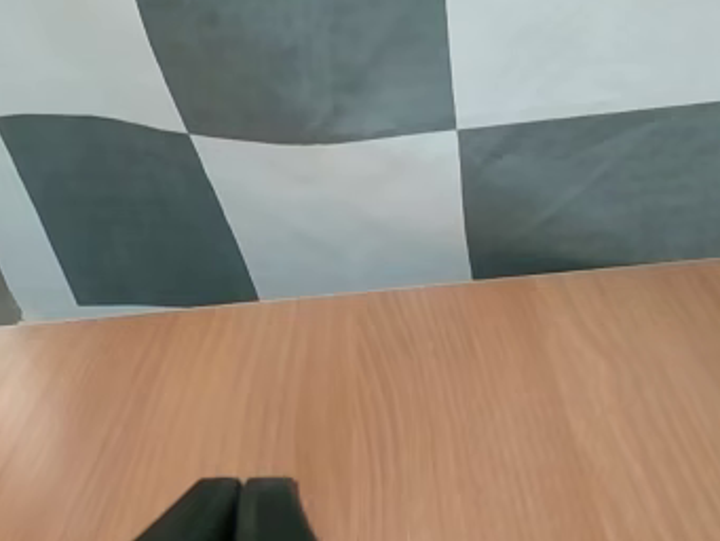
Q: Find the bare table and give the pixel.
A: x=355, y=381
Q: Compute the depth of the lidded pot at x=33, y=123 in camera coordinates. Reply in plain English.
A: I don't see any lidded pot in this image.
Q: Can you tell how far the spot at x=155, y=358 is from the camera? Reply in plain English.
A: The spot at x=155, y=358 appears at a camera distance of 425 mm.
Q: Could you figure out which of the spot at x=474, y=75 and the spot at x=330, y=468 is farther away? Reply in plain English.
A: Of the spot at x=474, y=75 and the spot at x=330, y=468, the one with the larger depth is the spot at x=474, y=75.
